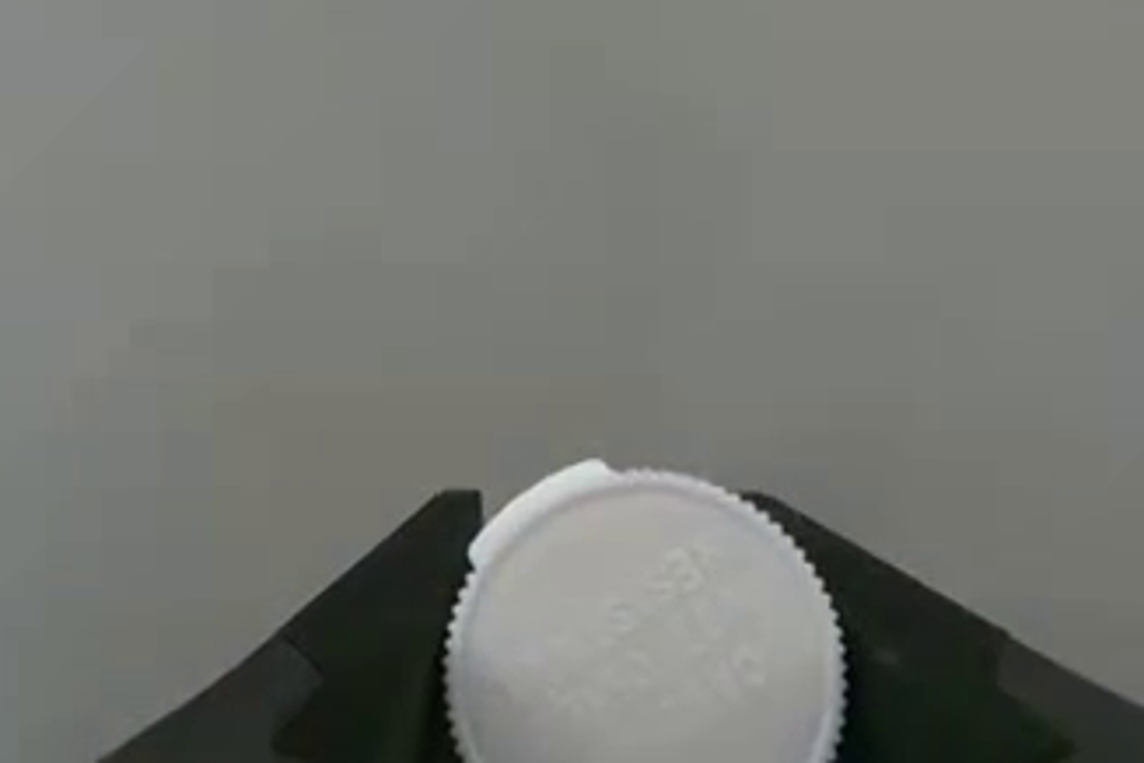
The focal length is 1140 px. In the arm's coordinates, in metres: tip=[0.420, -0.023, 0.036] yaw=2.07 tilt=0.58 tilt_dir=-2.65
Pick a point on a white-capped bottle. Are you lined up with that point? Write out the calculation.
White-capped bottle: at (641, 673)
Spot straight below the gripper: (607, 543)
Error right in the image ~ 0.000 m
Error up in the image ~ -0.010 m
Image right, in the arm's axes = (cos(yaw), sin(yaw)) = (cos(2.07), sin(2.07)) = (-0.479, 0.878)
Image up, in the arm's axes = (-sin(yaw), cos(yaw)) = (-0.878, -0.479)
Move = error right * image right + error up * image up = 0.000 * (-0.479, 0.878) + (-0.010) * (-0.878, -0.479) = (0.009, 0.005) m
Target = tip + move = (0.420, -0.023) + (0.009, 0.005) = (0.429, -0.018) m
Length of the move = sqrt(0.009**2 + 0.005**2) = 0.010 m
Lined up (within 0.02 m)? 0.010 < 0.02, so yes
